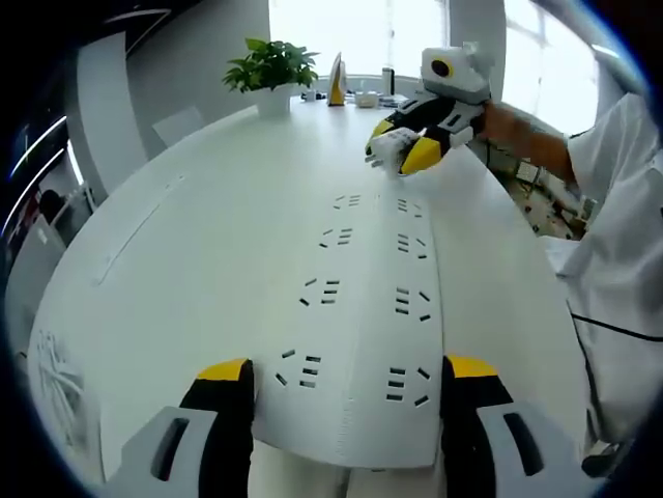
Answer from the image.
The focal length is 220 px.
### Please identify which of the spot at pixel (495, 265) and the spot at pixel (335, 313) is nearest the camera.
The spot at pixel (335, 313)

### Please identify which of the spot at pixel (350, 312) and the spot at pixel (276, 249) is nearest the camera.
The spot at pixel (350, 312)

### Please identify which of the spot at pixel (284, 183) and the spot at pixel (217, 248) is nearest the camera.
The spot at pixel (217, 248)

### The spot at pixel (495, 265) and the spot at pixel (464, 272): distance, in centimeters? Roughly is fine.
4 cm

### 37 cm: is the spot at pixel (464, 272) farther than that from the camera?
No

